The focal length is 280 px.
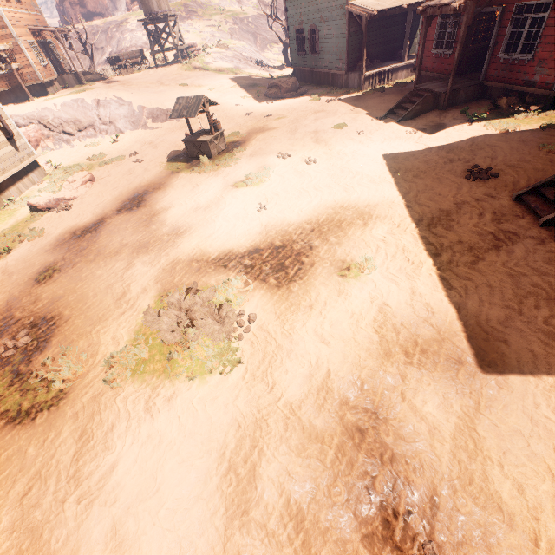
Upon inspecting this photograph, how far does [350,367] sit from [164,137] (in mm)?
17576

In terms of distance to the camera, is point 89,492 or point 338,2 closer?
point 89,492

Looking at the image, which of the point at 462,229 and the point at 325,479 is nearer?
the point at 325,479

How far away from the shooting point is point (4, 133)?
12.6m

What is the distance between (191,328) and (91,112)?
20.7m

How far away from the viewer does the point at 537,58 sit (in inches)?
384

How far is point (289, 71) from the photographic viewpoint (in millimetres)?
28484

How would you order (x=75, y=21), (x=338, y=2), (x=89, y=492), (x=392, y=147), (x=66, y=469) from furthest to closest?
(x=75, y=21), (x=338, y=2), (x=392, y=147), (x=66, y=469), (x=89, y=492)

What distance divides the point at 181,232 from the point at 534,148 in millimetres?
10769

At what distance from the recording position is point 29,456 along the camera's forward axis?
4.29 m

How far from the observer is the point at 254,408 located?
430 centimetres

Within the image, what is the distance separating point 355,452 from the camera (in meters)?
3.69

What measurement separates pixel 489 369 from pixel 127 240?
9343 mm

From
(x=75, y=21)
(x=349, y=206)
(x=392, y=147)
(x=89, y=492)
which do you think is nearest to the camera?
(x=89, y=492)

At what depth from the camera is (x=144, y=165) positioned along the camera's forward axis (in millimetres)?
13523

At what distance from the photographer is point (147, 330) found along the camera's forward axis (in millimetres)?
5746

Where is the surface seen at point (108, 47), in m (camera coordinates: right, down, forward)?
(-22.34, -30.49, 36.75)

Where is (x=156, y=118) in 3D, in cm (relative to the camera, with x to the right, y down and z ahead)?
(-806, -1060, 1848)

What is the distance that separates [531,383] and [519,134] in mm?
9073

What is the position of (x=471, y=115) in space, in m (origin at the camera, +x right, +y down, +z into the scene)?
(7.58, -6.32, 10.85)

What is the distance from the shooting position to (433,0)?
1087cm

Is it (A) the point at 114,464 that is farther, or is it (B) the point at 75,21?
(B) the point at 75,21

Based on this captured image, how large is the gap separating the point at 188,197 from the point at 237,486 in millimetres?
9020
